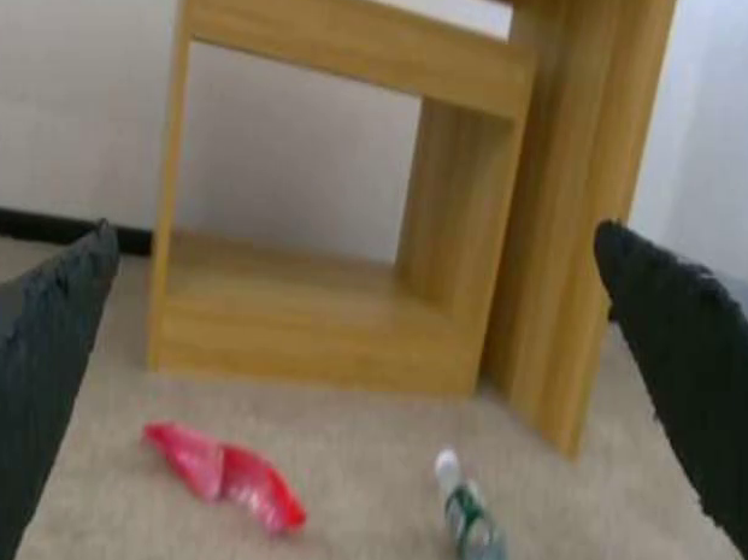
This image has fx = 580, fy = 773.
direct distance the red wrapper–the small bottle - 285 millimeters
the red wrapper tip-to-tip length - 215 millimeters
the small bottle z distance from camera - 659 millimeters
